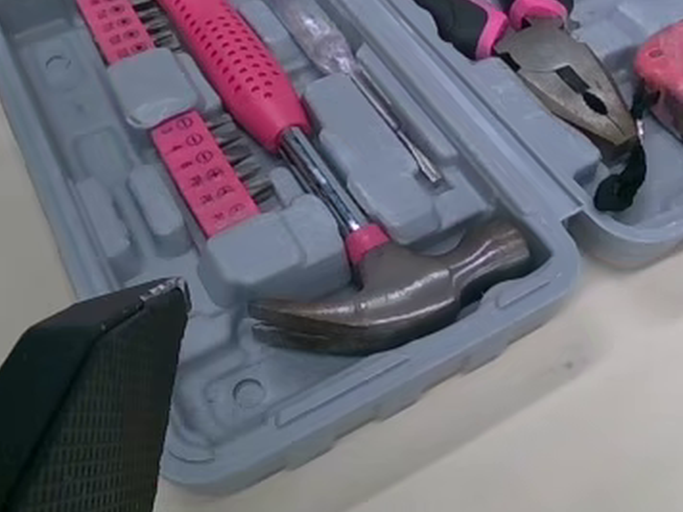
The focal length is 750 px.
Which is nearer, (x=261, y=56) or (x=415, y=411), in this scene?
(x=415, y=411)

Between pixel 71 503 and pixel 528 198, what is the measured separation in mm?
166

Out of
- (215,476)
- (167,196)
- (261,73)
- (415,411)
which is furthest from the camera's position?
(261,73)

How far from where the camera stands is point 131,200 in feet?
0.73

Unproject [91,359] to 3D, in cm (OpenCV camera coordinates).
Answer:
(-2.3, 1.0, 7.2)

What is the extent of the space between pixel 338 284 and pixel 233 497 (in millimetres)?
61

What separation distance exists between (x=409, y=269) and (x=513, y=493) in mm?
61

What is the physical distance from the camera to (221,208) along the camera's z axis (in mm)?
215

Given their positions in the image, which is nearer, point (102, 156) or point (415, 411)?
point (415, 411)

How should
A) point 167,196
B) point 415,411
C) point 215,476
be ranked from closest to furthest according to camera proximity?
point 215,476, point 415,411, point 167,196

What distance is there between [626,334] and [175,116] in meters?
0.15

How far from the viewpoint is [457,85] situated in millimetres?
239

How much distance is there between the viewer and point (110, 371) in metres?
0.08

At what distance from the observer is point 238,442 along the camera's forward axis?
174 millimetres

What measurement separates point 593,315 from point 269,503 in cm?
9.9

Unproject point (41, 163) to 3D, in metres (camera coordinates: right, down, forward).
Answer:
(-0.088, -0.027, 0.224)

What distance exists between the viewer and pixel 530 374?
0.20m

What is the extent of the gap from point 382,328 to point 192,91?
0.10 m

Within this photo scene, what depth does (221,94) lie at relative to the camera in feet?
0.81

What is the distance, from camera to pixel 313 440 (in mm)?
179

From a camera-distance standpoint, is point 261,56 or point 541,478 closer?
point 541,478

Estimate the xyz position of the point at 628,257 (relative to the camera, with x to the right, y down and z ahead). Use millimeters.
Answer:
(80, 0, 208)

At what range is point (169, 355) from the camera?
0.315ft
